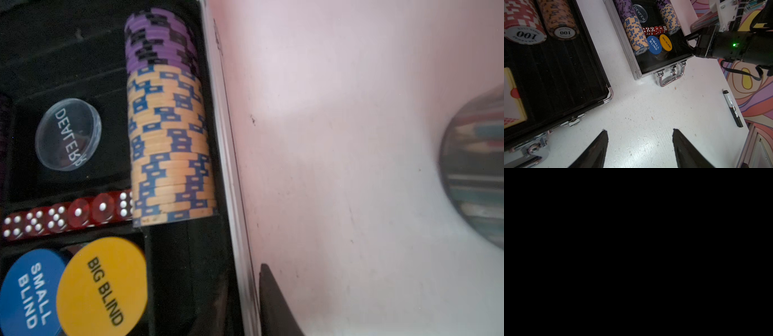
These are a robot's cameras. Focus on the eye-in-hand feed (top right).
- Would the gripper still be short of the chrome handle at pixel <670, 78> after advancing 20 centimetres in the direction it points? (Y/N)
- N.
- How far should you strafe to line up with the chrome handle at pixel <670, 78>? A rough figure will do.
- 3 inches to the right, approximately.
